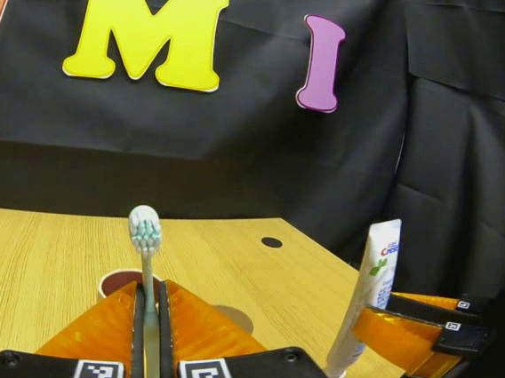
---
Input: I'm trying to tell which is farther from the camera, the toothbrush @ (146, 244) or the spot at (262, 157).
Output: spot at (262, 157)
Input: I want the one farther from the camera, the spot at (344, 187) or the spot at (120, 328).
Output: spot at (344, 187)
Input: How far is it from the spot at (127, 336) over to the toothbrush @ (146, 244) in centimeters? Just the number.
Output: 4.8
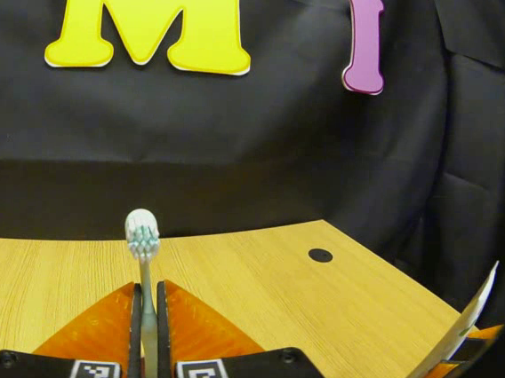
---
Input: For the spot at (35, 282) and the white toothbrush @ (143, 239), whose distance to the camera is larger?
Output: spot at (35, 282)
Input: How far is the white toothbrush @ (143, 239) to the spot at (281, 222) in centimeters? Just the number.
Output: 51.3
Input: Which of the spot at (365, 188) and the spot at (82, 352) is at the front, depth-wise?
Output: spot at (82, 352)
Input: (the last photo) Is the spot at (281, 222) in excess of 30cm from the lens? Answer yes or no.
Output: yes
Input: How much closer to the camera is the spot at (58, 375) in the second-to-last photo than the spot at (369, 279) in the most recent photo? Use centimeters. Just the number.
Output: 44.4
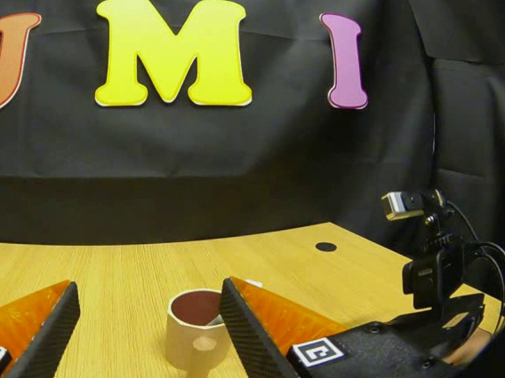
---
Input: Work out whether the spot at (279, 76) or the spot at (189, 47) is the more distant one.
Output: spot at (279, 76)
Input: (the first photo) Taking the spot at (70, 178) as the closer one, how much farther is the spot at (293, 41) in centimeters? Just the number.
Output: 13.8
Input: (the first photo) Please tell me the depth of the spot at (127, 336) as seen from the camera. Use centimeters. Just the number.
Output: 8.3
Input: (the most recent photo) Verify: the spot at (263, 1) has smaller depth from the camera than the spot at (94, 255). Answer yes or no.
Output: no
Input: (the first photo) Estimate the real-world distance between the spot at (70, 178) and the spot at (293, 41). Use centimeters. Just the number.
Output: 62.6
